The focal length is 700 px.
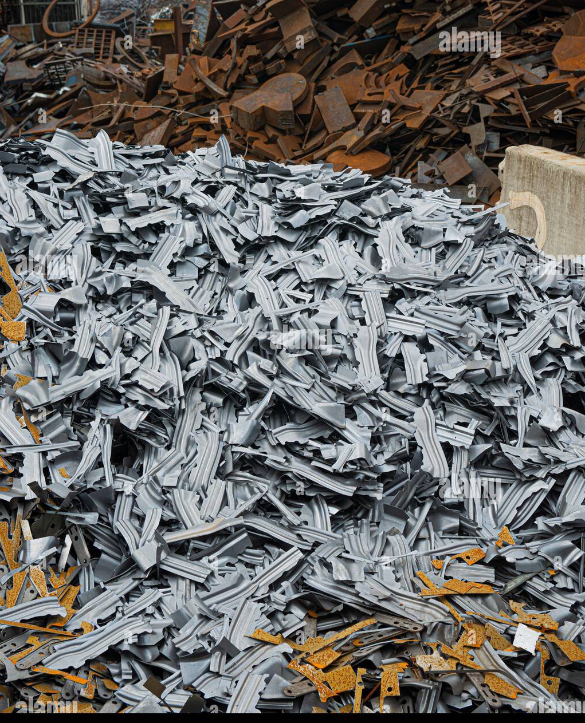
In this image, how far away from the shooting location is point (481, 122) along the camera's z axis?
7840 mm

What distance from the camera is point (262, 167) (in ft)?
16.9

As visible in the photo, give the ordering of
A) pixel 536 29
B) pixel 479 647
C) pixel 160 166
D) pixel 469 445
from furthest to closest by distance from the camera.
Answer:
pixel 536 29 → pixel 160 166 → pixel 469 445 → pixel 479 647

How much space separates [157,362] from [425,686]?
195 cm

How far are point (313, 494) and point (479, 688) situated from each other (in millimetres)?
1093

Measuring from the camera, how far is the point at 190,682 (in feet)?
9.05

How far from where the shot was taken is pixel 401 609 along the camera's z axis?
9.79ft

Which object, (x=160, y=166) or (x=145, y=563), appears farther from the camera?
(x=160, y=166)

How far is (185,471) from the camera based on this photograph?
336cm

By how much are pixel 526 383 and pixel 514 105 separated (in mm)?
4897

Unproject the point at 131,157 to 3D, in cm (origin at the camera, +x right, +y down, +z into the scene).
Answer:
(-118, -150, 514)

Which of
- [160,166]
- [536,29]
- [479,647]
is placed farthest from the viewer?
[536,29]

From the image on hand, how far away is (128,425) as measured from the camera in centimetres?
339

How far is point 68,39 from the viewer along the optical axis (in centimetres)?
1200

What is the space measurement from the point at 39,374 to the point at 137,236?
117 cm

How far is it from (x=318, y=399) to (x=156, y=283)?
1158mm

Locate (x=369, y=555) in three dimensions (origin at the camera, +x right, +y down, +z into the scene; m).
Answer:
(0.35, 0.90, 3.22)

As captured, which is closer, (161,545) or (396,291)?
(161,545)

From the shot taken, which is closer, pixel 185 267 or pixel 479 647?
pixel 479 647

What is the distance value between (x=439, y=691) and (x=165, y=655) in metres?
1.11

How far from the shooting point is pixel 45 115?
10023mm

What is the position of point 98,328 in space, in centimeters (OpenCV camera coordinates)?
(-103, -17, 373)
